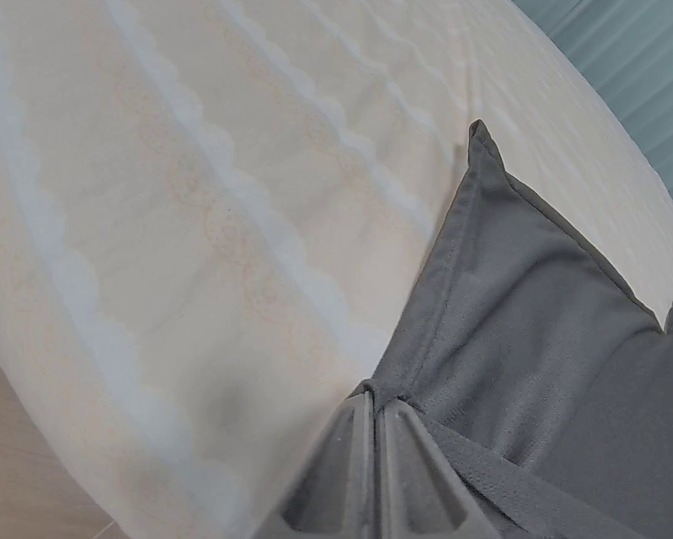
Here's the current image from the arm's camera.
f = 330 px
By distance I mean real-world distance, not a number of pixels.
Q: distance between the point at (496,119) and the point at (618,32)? 54.6 in
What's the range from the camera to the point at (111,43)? 5.3 in
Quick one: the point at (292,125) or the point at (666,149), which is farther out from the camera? the point at (666,149)
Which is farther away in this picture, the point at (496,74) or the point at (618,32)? the point at (618,32)
